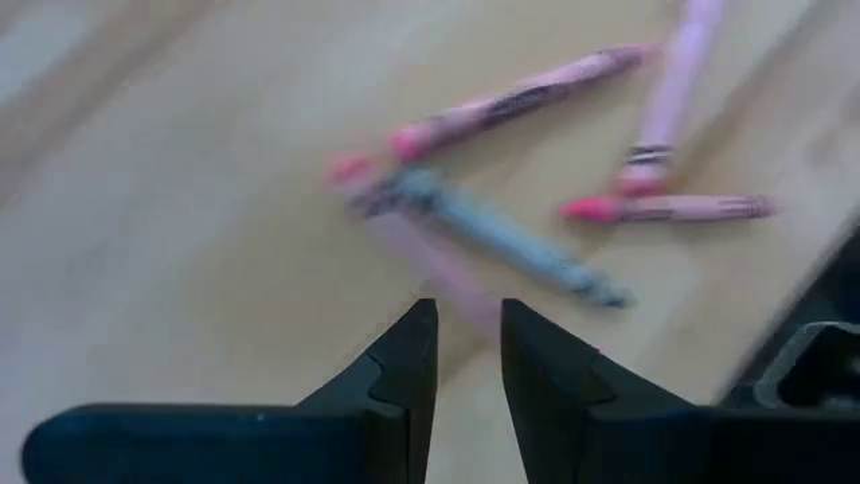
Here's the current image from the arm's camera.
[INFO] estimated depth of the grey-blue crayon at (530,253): 134 millimeters
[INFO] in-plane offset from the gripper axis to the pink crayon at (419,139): 14 millimeters left / 42 millimeters up
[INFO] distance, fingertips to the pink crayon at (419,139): 50 millimeters
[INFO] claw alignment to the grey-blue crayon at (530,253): 20 millimeters right / 7 millimeters up
